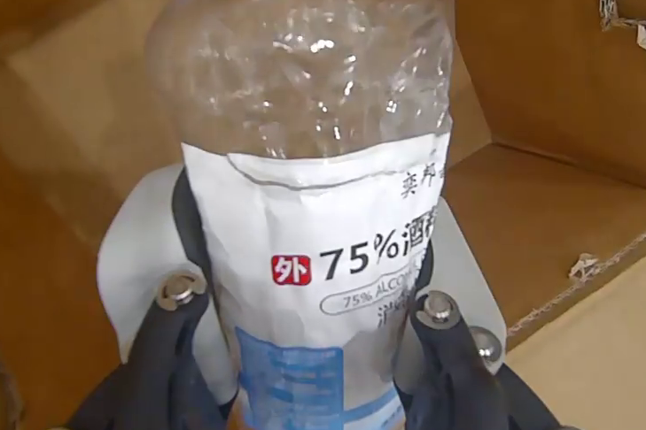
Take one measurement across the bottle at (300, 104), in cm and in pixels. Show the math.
Actual size ≈ 5.5 cm
Opposite edges: (167, 104), (447, 104)
Apparent size = 447 - 167 = 280 px
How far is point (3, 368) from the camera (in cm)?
15.1
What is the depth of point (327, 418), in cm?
11.1
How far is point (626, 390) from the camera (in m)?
0.18
